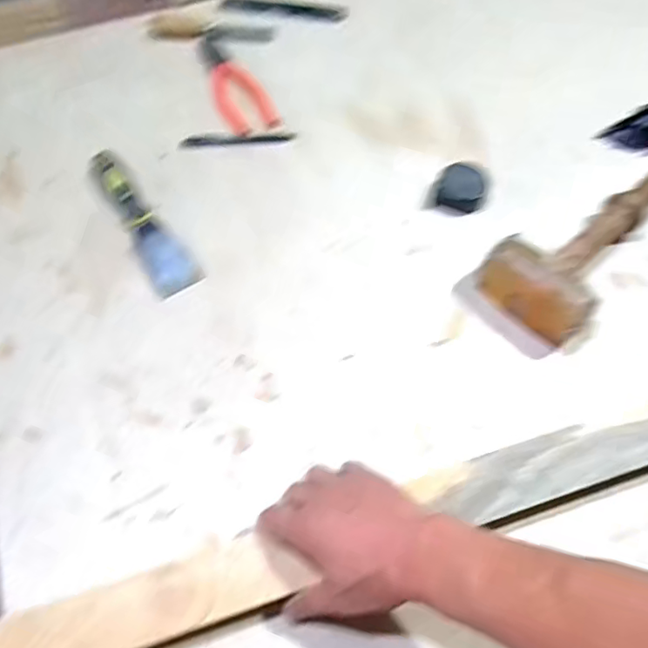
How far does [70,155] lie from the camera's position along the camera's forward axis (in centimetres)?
64.8

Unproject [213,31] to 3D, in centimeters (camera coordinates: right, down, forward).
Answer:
(-14.9, -39.5, 76.1)

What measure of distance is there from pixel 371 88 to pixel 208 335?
395 mm

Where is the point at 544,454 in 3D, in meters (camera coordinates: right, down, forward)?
(0.186, 0.110, 0.474)

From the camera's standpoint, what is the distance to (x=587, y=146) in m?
0.679

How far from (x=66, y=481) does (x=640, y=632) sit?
1.454 ft

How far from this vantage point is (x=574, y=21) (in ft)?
2.562

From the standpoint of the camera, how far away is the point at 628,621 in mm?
270

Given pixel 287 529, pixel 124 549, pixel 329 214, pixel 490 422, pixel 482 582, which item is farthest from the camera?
pixel 329 214

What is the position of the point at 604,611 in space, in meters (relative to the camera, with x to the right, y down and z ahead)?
(0.140, 0.143, 0.280)

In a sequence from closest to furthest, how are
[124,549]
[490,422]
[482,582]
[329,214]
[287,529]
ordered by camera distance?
[482,582], [287,529], [124,549], [490,422], [329,214]

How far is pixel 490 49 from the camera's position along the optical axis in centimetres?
76.2

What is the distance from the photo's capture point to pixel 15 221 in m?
0.621

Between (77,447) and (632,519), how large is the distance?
494mm

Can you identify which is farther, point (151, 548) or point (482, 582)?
point (151, 548)

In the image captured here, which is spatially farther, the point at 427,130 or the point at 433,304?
the point at 427,130

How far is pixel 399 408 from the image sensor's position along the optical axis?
533mm

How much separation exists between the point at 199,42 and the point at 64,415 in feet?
1.726

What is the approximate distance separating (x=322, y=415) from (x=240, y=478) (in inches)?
3.66

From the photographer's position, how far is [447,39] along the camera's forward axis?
0.765m

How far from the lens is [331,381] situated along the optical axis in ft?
1.776

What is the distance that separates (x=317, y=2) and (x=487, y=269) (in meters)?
0.496

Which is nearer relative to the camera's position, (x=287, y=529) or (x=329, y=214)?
(x=287, y=529)
